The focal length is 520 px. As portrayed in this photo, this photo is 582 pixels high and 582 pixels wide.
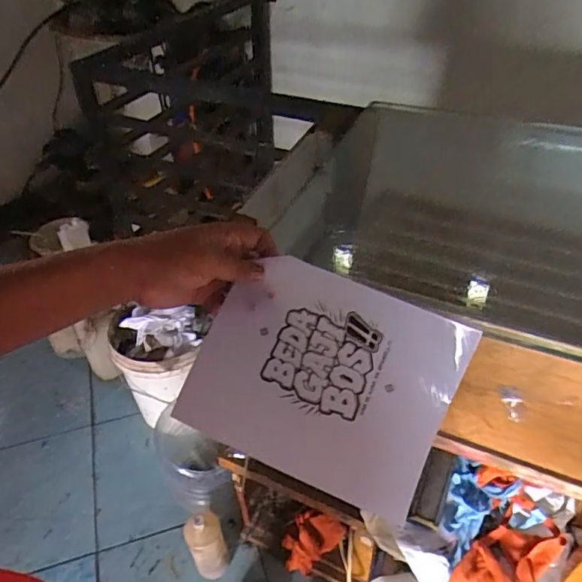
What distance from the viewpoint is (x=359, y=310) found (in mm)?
414

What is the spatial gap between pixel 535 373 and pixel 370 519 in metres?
0.504

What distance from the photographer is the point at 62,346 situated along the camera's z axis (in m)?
1.766

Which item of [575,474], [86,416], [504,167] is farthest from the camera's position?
[86,416]

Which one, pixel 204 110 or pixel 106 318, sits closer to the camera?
pixel 204 110

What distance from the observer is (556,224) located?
84.7 centimetres

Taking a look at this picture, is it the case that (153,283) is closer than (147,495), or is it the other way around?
(153,283)

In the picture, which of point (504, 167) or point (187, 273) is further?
point (504, 167)

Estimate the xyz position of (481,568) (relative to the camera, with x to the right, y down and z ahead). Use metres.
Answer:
(0.318, 0.464, 0.867)

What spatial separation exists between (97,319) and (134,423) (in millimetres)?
339

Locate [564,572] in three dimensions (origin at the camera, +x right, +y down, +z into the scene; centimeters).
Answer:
(45.0, 46.4, 85.6)

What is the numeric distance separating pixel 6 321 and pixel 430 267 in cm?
64.6

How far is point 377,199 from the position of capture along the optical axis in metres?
0.962

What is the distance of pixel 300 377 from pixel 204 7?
1527 millimetres

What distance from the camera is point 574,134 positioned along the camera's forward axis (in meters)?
0.848

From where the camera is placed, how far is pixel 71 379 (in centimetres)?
173.4

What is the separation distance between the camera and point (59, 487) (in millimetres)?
1486

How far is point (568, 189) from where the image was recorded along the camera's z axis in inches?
33.30

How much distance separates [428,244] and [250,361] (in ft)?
1.784

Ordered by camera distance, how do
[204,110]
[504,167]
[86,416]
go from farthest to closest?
[86,416] → [204,110] → [504,167]

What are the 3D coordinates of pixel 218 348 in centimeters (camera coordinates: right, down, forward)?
(-5.9, 4.7, 42.6)

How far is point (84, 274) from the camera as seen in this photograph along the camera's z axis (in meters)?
0.404

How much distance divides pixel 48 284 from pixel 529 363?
477 mm
